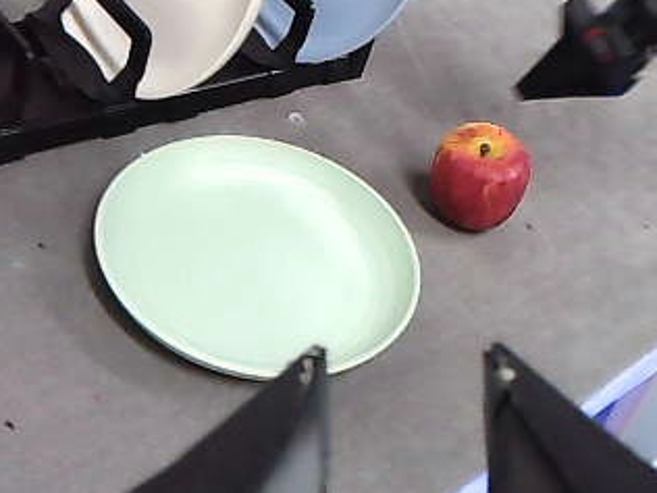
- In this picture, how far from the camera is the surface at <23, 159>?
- 24.0 inches.
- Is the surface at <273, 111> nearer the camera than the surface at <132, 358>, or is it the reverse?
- The surface at <132, 358>.
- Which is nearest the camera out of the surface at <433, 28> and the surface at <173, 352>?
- The surface at <173, 352>.
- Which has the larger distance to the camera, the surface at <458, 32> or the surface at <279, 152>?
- The surface at <458, 32>.
